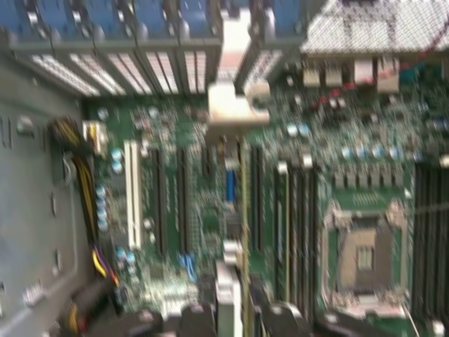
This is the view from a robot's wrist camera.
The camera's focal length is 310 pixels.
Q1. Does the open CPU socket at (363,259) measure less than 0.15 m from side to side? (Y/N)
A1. Y

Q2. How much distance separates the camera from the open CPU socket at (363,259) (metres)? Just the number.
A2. 0.269

